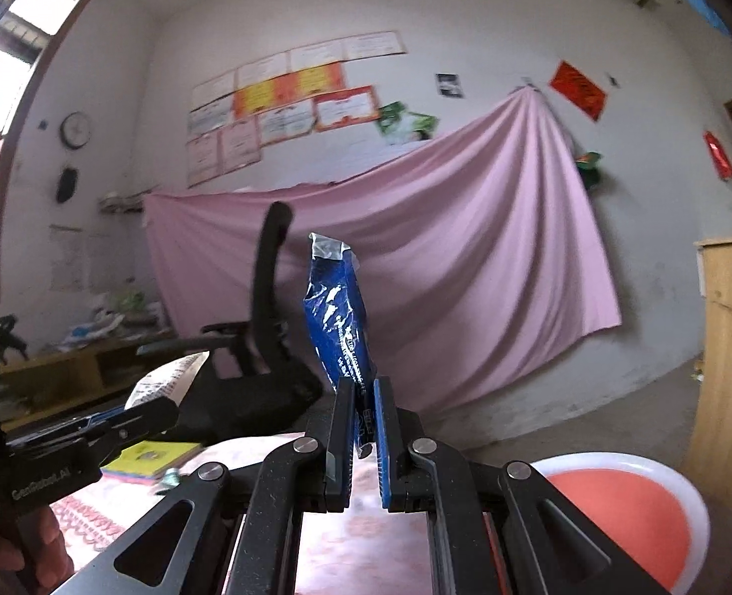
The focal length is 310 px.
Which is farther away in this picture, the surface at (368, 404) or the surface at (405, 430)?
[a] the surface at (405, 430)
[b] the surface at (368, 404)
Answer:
[b] the surface at (368, 404)
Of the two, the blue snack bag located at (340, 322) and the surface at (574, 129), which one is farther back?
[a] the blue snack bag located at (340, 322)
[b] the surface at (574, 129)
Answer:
[b] the surface at (574, 129)
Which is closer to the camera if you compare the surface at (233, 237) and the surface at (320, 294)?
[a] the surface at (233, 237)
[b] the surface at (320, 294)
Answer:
[b] the surface at (320, 294)
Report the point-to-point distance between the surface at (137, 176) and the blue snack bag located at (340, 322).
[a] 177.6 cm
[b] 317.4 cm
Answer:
[a] 177.6 cm
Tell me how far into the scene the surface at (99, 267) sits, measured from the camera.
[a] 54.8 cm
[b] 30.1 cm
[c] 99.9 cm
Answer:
[c] 99.9 cm
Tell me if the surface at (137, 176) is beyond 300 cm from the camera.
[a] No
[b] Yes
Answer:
[a] No
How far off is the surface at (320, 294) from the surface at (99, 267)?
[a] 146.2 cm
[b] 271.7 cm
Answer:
[a] 146.2 cm
